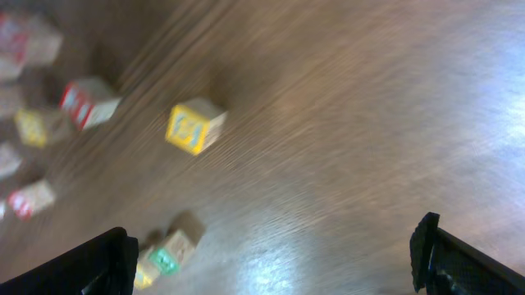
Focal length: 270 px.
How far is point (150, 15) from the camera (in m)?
0.212
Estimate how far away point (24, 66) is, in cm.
27.9
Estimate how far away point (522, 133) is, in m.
0.165
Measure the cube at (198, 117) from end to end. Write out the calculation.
Physical size ≈ 4.5 cm
Endpoints: (183, 148), (207, 100)
Size in the image = √((207 − 183)² + (148 − 100)²) = 54 px
